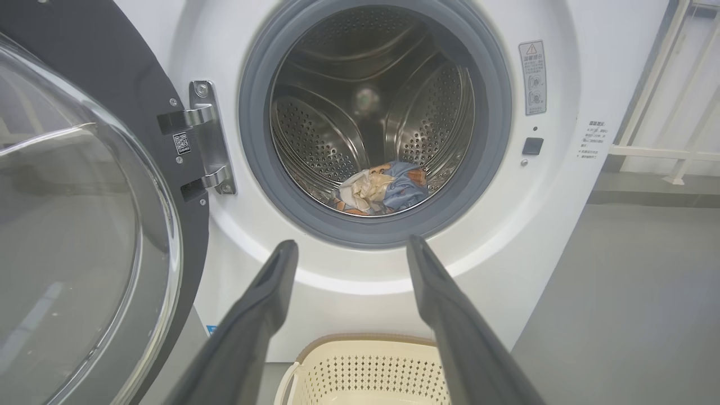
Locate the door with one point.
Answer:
[84, 225]

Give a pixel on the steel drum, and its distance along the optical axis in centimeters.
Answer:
[368,112], 61.8 centimeters

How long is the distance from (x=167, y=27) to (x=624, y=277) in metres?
1.125

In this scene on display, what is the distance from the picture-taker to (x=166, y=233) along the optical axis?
0.194m

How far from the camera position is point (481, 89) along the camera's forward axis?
30.1 centimetres

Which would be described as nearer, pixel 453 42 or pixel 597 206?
pixel 453 42

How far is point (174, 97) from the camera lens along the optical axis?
0.250 m

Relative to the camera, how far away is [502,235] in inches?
14.99

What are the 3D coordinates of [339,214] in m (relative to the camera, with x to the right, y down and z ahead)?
(-0.030, 0.033, 0.447)

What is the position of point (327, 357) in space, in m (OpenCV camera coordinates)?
(-0.051, 0.269, 0.444)

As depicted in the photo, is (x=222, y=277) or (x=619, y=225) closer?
(x=222, y=277)

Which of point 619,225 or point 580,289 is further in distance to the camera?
point 619,225

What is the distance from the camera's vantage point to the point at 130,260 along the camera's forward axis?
0.225 m

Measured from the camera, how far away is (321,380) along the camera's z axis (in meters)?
0.452

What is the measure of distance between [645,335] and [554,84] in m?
0.676

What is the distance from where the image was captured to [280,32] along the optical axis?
268mm

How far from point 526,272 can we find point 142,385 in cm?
46.2

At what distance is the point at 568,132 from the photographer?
307mm

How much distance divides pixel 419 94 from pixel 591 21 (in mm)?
362
